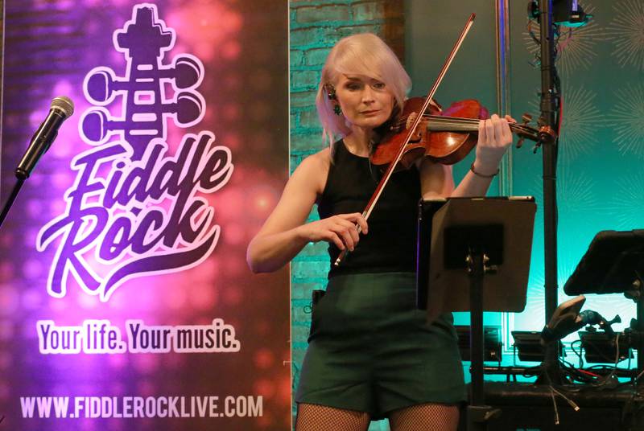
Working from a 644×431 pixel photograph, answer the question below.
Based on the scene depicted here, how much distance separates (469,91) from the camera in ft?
11.3

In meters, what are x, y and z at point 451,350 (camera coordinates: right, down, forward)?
(0.29, 0.31, 1.77)

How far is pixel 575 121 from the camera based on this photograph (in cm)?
339

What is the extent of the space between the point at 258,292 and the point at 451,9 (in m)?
1.52

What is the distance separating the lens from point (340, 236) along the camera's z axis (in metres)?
1.59

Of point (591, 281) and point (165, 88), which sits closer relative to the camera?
point (591, 281)

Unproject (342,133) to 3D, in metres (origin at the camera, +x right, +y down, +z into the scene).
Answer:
(0.05, -0.21, 2.00)

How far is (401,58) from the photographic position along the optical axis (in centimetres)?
338

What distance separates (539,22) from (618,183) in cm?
86

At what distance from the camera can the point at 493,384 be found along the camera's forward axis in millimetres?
2506

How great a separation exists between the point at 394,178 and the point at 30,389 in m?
2.04

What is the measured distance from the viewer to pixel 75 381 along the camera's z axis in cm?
315

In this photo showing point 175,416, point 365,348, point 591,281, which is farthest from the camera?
point 175,416

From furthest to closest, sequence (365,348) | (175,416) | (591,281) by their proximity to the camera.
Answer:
1. (175,416)
2. (591,281)
3. (365,348)

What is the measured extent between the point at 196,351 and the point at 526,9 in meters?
2.01

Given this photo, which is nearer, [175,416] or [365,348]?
[365,348]

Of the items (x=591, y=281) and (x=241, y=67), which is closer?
(x=591, y=281)

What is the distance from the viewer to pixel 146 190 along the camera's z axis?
3188 mm

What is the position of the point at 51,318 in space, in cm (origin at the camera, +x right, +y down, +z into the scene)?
(-110, 42, 318)

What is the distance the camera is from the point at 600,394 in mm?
2357

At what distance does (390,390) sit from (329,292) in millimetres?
267

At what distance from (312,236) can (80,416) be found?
1898 mm

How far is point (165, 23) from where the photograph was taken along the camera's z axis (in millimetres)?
3246
